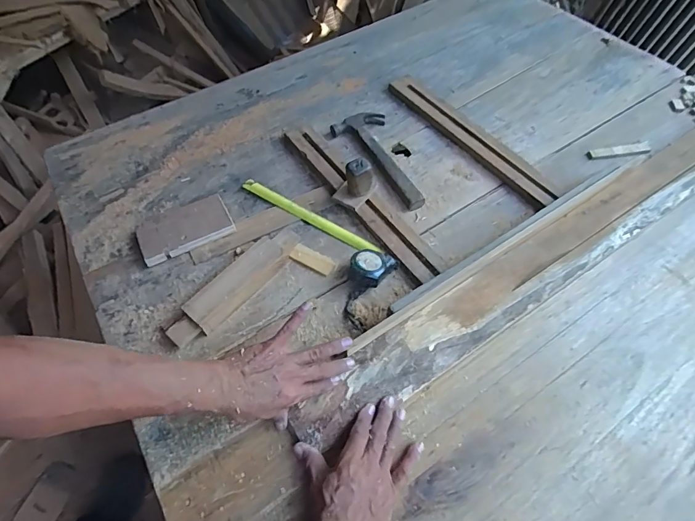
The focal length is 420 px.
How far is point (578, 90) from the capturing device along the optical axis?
93.5 centimetres

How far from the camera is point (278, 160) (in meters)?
0.830

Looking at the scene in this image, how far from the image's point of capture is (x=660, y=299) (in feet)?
2.094

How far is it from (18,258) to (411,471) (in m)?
1.503

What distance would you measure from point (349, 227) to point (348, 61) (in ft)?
1.678

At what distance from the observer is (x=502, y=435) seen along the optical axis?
1.750 ft

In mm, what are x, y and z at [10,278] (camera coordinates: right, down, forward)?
(-1117, 60, 1377)

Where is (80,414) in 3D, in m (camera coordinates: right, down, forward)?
(-0.225, 0.129, 0.349)

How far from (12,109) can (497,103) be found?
1.998 metres

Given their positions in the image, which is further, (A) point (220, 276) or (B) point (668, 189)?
(B) point (668, 189)

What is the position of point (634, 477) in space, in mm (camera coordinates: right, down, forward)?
(349, 264, 504)

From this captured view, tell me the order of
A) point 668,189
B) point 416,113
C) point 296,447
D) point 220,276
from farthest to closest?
point 416,113 > point 668,189 > point 220,276 > point 296,447

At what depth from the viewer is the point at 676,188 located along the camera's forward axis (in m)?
0.728

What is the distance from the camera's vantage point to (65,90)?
1942 millimetres

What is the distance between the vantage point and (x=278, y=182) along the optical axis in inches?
31.27

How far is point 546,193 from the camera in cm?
73.0

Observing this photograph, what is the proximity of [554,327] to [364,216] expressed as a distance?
0.346m

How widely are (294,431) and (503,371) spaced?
11.65 inches

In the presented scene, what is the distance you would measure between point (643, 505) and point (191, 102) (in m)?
1.076

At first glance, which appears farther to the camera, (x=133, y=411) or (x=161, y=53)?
(x=161, y=53)

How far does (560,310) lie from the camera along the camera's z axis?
630 millimetres

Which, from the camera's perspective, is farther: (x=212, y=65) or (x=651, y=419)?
(x=212, y=65)

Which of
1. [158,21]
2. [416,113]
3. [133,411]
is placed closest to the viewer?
[133,411]
